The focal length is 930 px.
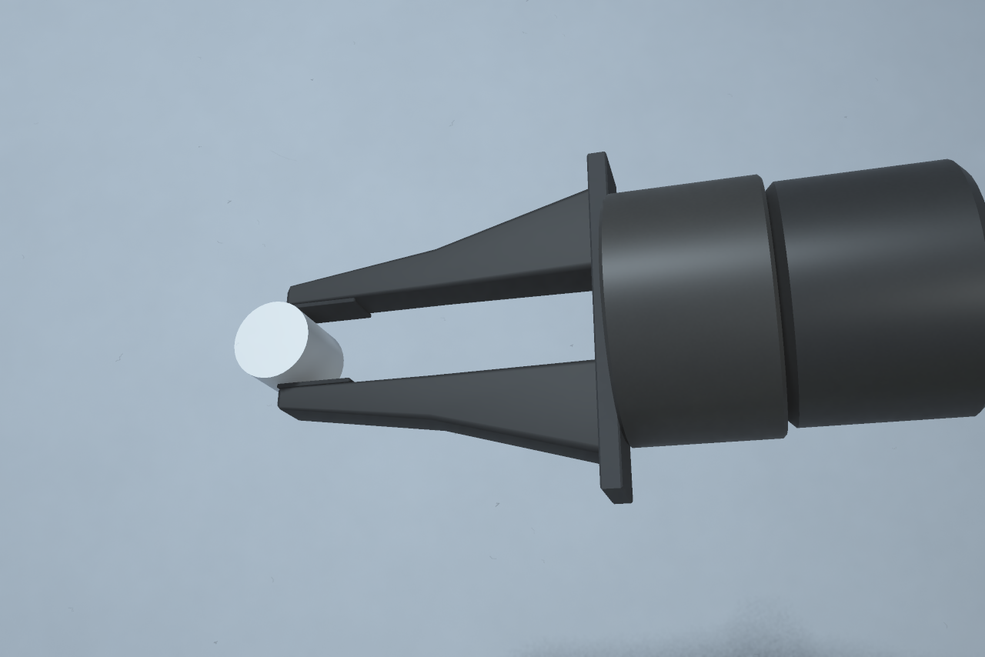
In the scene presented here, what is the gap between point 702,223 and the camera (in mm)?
237

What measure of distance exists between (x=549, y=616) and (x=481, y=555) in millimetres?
51

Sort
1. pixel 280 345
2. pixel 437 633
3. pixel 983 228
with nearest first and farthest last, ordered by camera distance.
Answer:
pixel 983 228, pixel 280 345, pixel 437 633

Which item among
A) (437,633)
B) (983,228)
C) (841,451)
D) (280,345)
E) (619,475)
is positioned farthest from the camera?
(841,451)

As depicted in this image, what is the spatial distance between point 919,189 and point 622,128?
430 mm

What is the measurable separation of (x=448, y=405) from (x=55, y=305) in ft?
1.341

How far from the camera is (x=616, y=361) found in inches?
9.30

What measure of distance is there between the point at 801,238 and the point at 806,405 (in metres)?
0.043

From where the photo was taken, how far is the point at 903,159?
643mm

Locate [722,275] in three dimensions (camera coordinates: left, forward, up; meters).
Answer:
(-0.057, 0.229, 0.013)

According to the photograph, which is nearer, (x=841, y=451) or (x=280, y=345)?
(x=280, y=345)

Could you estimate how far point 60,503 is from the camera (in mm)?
532

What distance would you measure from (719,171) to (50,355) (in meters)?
0.449

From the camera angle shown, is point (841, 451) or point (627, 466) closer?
point (627, 466)

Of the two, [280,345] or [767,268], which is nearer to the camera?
[767,268]

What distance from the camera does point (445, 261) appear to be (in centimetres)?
28.5

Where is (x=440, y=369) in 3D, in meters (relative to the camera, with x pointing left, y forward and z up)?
(0.032, 0.571, -0.025)

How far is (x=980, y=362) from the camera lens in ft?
0.725

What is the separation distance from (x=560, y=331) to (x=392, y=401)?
1.047 ft

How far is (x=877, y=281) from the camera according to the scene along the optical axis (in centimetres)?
22.2

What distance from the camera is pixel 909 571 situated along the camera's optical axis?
0.531 metres

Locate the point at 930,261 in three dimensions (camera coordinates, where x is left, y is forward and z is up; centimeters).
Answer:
(-10.4, 21.9, 1.6)

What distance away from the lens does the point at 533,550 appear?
1.737 feet
